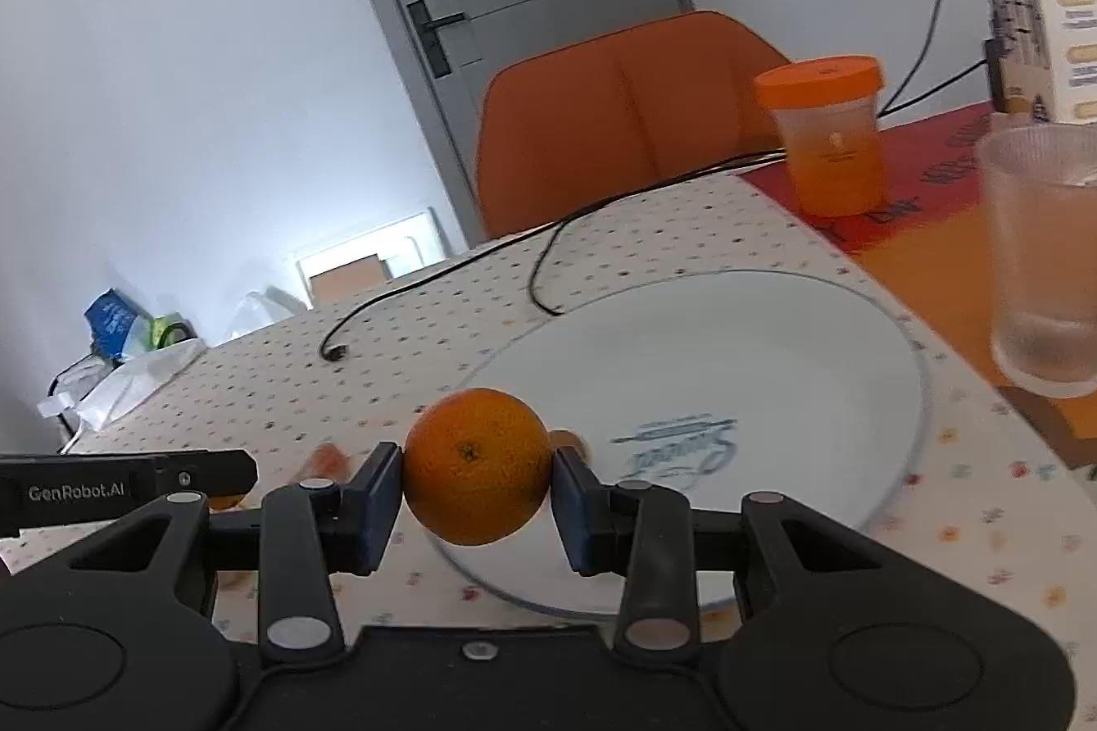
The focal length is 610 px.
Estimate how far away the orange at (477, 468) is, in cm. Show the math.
Actual size ≈ 3.4 cm
Opposite edges: (477, 388), (477, 545)
Size in pixels = 545 - 388 = 157 px
Distance from the camera = focal length · actual size / size in pixels = 610 · 3.4 / 157 = 13.2 cm
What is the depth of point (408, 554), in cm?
26.0
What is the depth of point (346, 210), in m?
1.848
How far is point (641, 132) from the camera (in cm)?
79.0
